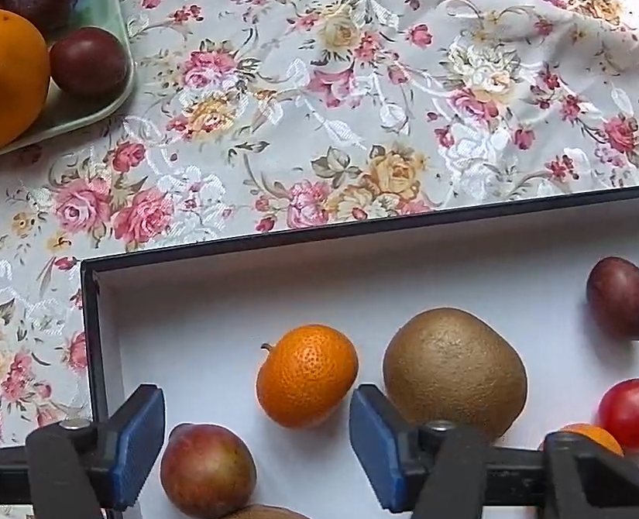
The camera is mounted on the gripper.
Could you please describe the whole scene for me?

A gripper with blue-padded fingers is reaching over a shallow white box with a dark rim, which holds several pieces of fruit, including a small orange citrus fruit and a brown kiwi-like fruit. Part of a pale green dish with more fruit on it shows in the top left corner. Everything rests on a patterned cloth.

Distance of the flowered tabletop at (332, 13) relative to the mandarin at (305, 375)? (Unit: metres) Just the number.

0.198

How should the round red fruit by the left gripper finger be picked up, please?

Grip it gently around its sides so that its skin isn't bruised.

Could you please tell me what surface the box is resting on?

A floral cloth

